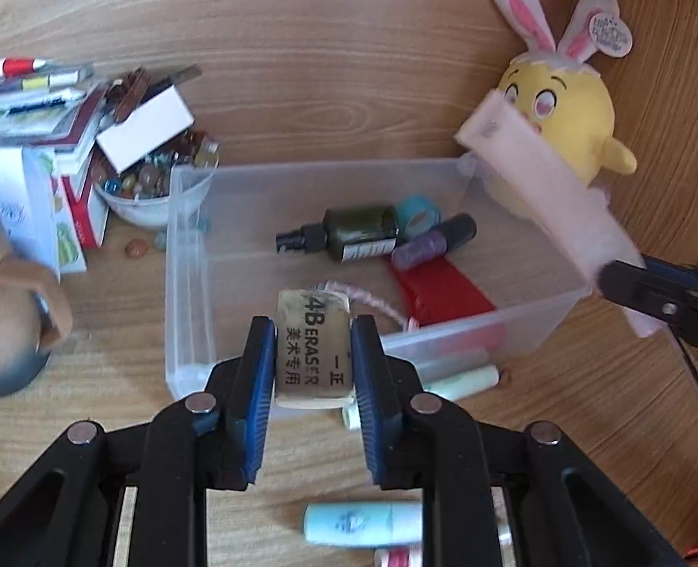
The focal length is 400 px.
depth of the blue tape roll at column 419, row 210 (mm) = 331
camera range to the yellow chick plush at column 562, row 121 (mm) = 310
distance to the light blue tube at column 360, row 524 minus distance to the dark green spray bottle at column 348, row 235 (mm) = -115
